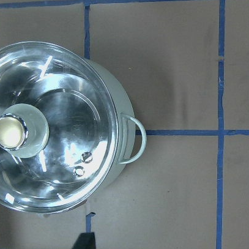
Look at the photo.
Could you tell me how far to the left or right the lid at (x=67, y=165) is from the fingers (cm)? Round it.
left 17 cm
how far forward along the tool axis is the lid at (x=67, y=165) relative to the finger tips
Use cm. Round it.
33 cm
